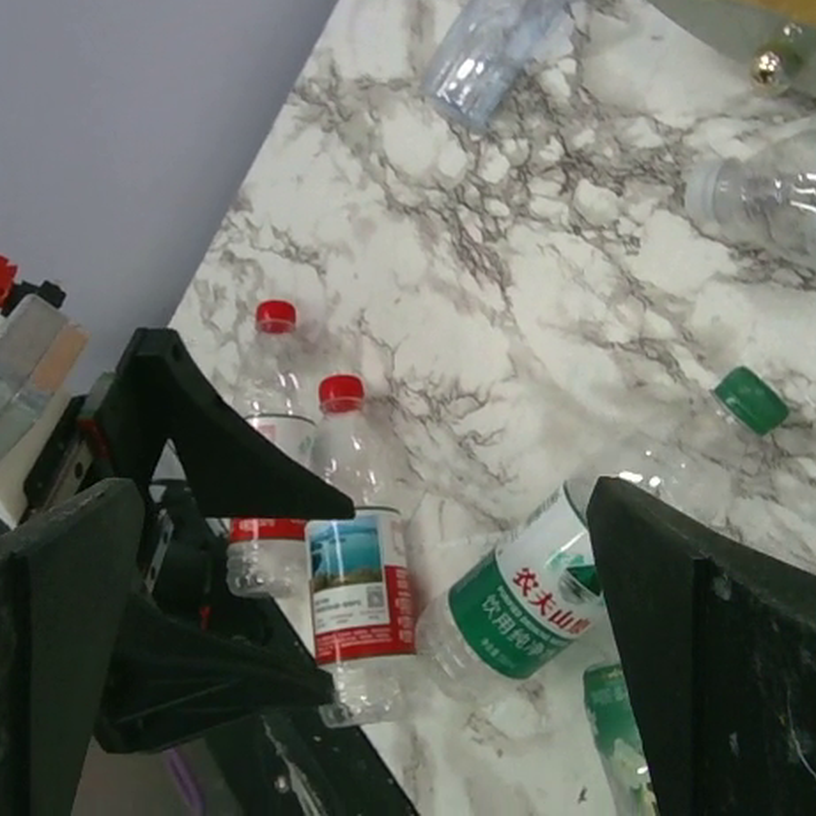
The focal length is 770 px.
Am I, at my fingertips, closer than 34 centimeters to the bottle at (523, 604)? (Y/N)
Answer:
Y
